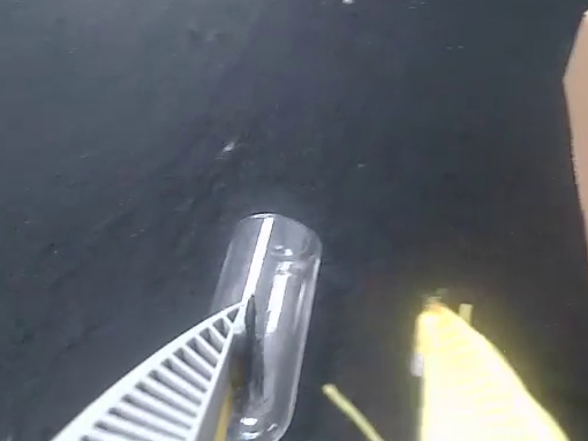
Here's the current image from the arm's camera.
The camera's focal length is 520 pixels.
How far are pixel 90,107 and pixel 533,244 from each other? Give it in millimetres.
Approx. 307 millimetres.
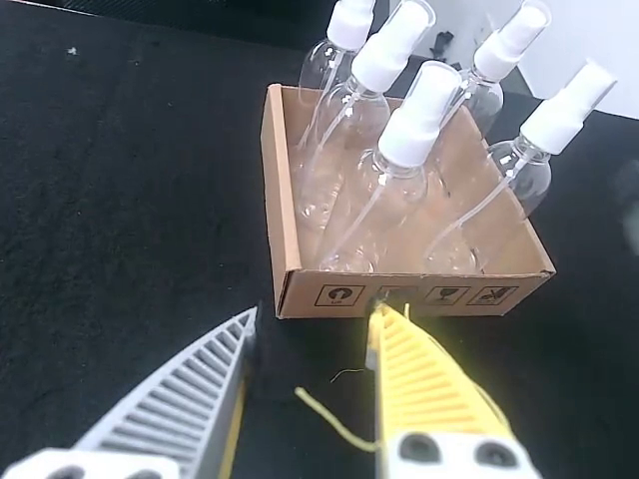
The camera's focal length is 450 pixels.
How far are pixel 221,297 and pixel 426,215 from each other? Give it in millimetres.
Approx. 169 millimetres.
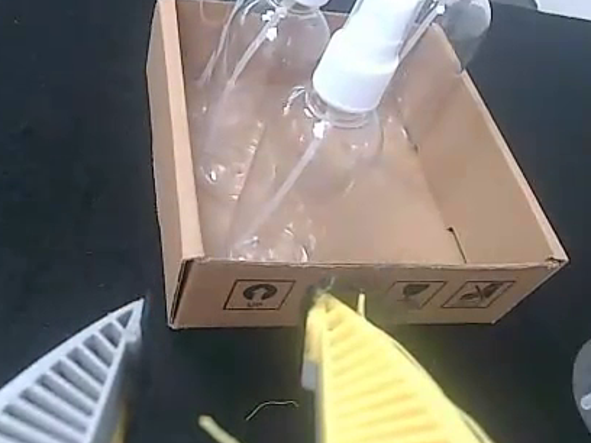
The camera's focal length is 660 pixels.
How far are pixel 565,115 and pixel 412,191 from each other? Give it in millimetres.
Approx. 145 millimetres.
